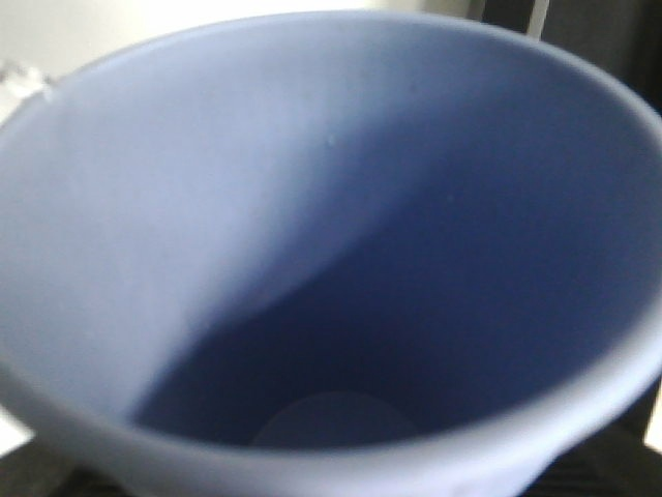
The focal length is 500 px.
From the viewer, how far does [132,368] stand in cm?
9.5

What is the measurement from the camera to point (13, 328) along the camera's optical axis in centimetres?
6.7

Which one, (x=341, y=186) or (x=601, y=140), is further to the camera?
(x=341, y=186)

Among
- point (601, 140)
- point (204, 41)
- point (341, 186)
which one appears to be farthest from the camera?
point (341, 186)

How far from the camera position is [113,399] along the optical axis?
86 mm

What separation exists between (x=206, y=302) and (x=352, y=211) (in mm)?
41

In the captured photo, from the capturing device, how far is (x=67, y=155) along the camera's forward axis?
3.45 inches

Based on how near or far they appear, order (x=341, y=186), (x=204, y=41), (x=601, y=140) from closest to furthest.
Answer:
(x=601, y=140), (x=204, y=41), (x=341, y=186)

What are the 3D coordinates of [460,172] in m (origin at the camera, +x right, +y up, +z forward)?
(0.027, 0.014, 0.107)

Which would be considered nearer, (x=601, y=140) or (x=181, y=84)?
(x=601, y=140)

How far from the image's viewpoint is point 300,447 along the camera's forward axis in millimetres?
142

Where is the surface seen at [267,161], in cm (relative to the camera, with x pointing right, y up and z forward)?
(-1.5, 1.7, 11.5)

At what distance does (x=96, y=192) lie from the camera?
93 mm

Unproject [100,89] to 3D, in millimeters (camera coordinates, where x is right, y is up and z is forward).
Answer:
(-42, 26, 91)

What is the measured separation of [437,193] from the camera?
0.372 ft

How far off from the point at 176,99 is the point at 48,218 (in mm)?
34

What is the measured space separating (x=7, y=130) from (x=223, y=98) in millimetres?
40

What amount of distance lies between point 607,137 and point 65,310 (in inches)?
3.38

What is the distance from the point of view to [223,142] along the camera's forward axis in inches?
4.31

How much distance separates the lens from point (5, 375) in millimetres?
54

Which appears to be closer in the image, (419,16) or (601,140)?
(601,140)

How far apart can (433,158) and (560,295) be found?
40 millimetres
